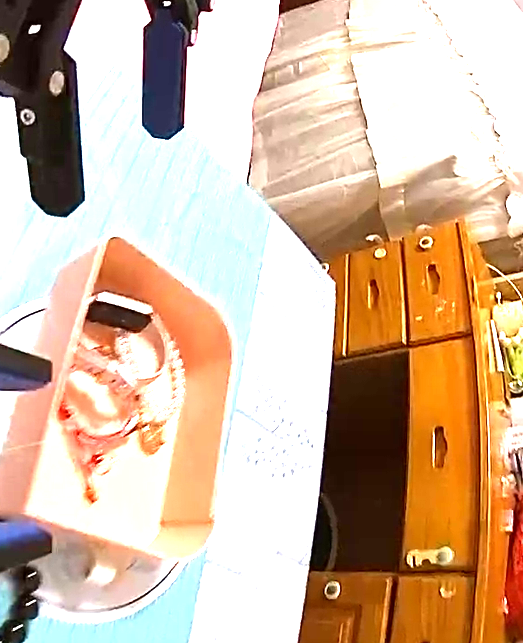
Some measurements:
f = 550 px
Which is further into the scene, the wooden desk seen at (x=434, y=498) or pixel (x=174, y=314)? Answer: The wooden desk seen at (x=434, y=498)
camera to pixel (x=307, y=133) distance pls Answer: 168.7 cm
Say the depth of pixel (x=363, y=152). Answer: 148.7 cm
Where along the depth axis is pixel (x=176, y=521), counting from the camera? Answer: 33.4 cm
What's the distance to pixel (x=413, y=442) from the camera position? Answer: 105.9 cm
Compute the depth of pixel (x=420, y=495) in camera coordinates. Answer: 98.6 cm
